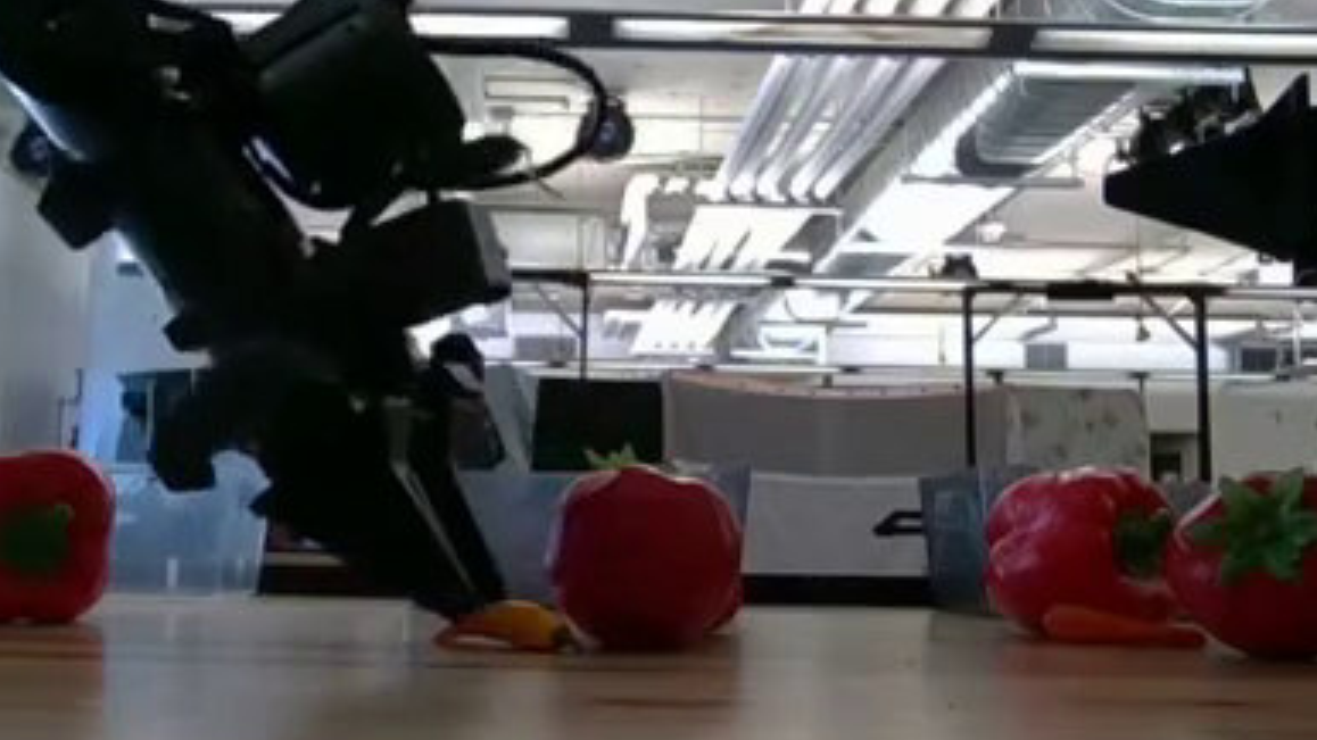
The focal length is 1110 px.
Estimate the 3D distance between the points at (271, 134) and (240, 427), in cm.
14.5
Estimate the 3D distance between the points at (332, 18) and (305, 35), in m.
0.013
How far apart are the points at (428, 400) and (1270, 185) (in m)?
0.351
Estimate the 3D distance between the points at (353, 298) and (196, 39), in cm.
10.9
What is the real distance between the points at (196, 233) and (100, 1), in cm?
8.6
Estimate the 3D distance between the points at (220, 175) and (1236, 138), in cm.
39.6
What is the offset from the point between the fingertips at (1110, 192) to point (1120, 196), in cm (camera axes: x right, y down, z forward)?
0.1, 0.3, -0.7
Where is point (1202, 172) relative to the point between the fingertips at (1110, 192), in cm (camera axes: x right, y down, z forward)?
2.3, -0.2, -2.9
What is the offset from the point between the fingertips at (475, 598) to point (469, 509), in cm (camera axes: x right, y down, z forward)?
-0.4, -3.0, 2.2
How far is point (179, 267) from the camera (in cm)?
39.4
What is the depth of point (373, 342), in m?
0.395
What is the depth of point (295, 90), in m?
0.403
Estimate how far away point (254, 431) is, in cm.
31.9
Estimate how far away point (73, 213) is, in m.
0.408
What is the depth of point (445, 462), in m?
0.421
